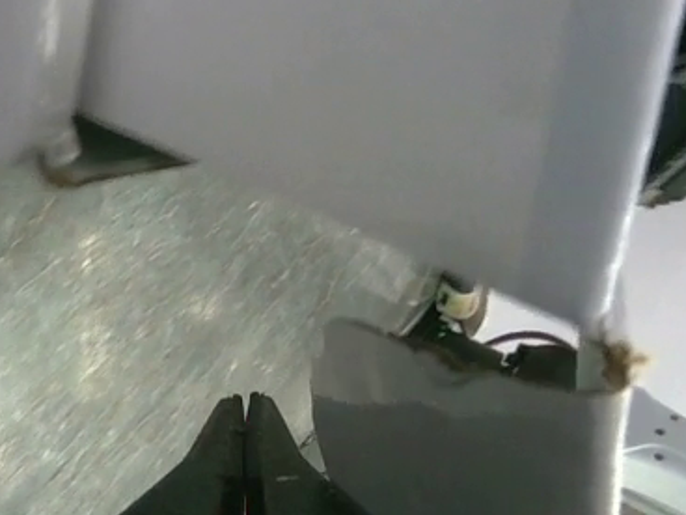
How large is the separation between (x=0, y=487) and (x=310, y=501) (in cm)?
12.4

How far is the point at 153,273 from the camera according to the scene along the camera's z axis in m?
0.202

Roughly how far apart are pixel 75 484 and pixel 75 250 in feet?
0.273

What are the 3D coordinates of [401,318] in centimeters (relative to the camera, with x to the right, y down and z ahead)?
(4.1, 4.4, 53.3)

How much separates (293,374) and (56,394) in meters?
0.185

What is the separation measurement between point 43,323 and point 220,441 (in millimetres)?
78

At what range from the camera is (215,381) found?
27.3cm

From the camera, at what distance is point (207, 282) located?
23.5cm

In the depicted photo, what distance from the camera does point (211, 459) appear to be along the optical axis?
0.099m

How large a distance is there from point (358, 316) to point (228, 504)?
1.116 feet

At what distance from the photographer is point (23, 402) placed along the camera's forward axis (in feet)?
0.553

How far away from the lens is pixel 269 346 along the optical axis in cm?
31.2

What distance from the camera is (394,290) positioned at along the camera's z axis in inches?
18.80

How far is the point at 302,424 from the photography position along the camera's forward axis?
16.21 inches

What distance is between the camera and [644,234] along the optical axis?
25.58 inches

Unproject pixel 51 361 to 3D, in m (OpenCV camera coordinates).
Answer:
(-0.072, 0.026, 0.173)

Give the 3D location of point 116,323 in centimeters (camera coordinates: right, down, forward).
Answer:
(-6.2, 1.8, 19.4)
